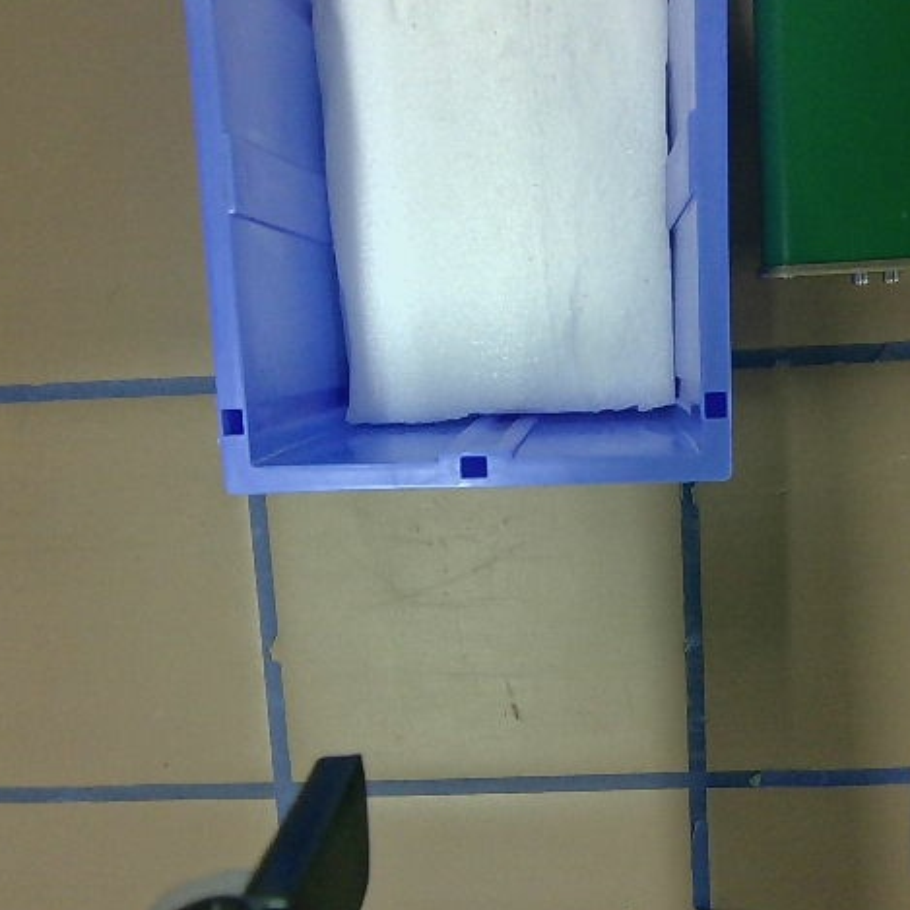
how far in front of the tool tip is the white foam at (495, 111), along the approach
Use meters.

approximately 0.298 meters

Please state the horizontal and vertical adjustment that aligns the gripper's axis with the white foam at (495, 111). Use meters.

left: 0.048 meters, up: 0.191 meters

